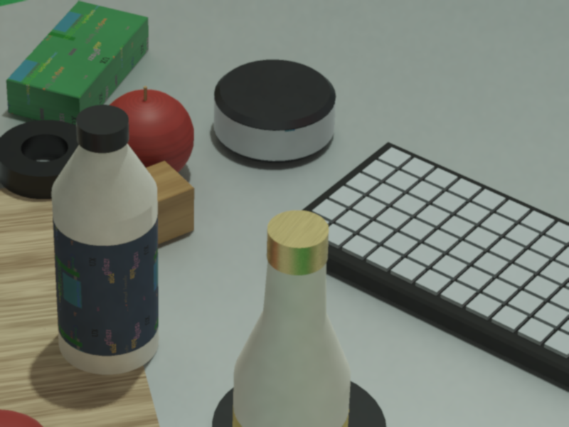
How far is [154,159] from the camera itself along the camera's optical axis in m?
1.415

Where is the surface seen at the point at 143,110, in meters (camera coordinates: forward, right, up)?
(1.416, -0.094, 0.068)

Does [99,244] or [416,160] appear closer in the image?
[99,244]

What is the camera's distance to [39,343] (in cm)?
131.5

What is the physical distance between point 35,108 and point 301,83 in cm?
18.7

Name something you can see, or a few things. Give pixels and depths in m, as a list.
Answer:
- bottle (106,249): 1.235 m
- box (77,63): 1.513 m

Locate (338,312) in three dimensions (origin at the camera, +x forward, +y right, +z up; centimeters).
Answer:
(134.8, 3.4, -6.3)

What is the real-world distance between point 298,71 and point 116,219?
1.033 ft

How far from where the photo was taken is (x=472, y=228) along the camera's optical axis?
1395mm

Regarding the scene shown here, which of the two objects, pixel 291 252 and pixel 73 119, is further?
pixel 73 119

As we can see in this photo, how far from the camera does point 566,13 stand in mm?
1639

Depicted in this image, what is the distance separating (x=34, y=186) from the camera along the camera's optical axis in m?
1.426

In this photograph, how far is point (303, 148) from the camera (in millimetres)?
1467

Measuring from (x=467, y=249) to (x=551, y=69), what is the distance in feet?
0.829

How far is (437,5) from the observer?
1.644m

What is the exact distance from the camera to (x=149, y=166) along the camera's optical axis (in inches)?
55.33

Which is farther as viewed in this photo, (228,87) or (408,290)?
(228,87)

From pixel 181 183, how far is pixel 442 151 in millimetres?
204
